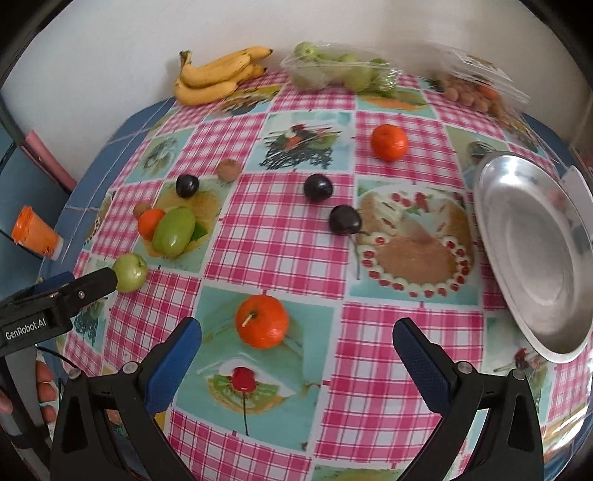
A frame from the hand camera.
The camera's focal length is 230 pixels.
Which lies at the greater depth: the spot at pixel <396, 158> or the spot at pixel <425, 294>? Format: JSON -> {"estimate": "spot at pixel <396, 158>"}
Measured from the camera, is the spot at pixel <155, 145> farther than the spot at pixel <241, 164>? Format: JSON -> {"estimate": true}
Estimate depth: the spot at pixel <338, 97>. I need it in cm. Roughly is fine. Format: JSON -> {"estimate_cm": 27}
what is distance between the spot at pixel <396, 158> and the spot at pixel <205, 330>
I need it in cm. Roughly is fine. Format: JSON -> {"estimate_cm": 24}
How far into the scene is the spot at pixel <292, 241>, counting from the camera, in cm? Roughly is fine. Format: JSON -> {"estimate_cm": 19}
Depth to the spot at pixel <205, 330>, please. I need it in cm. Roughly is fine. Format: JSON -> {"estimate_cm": 17}
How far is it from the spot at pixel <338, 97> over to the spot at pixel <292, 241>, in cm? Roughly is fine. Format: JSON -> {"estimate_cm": 25}
